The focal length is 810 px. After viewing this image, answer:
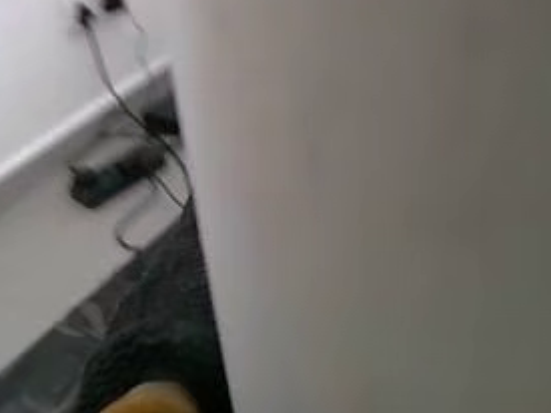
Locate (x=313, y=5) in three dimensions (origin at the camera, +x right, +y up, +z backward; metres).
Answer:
(0.003, 0.013, -0.052)

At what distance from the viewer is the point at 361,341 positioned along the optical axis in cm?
6.5

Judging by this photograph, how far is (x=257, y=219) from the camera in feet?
0.212

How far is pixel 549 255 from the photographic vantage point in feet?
0.182

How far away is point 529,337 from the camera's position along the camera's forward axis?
0.060 meters

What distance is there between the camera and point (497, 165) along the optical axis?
0.173 ft

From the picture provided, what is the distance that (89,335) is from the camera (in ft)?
0.983

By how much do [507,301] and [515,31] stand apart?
0.068 feet

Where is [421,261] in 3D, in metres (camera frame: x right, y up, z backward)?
(0.011, -0.004, -0.058)

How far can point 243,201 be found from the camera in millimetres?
65

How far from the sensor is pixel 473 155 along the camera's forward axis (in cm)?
5.3

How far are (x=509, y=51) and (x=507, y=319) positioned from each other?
0.021 m

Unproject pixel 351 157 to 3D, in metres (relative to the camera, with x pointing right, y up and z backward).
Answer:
(0.005, 0.003, -0.056)

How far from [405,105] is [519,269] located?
15 millimetres

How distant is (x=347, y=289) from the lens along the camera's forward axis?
0.063 meters

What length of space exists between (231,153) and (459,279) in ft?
0.065
